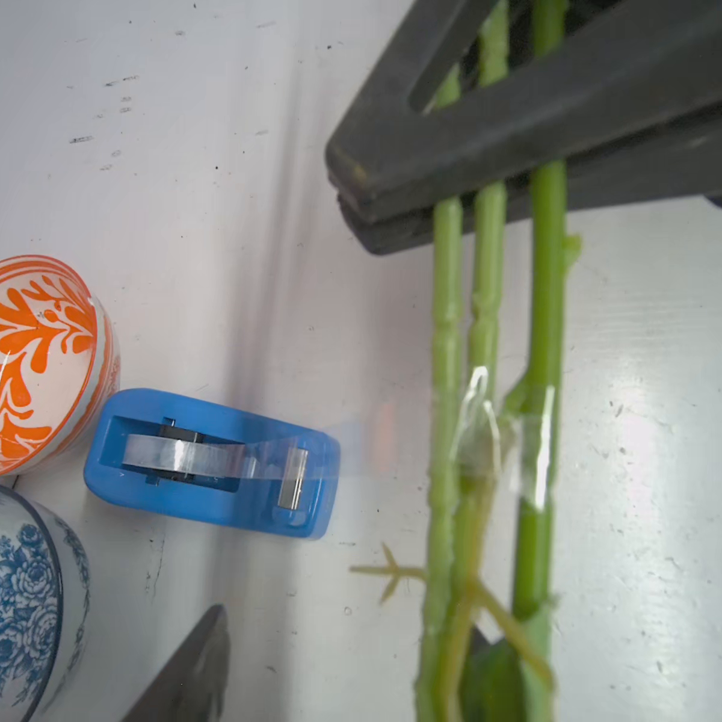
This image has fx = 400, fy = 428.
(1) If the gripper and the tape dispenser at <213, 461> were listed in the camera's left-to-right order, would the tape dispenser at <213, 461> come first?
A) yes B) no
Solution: A
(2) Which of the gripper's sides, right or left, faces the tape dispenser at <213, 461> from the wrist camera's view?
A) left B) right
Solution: A
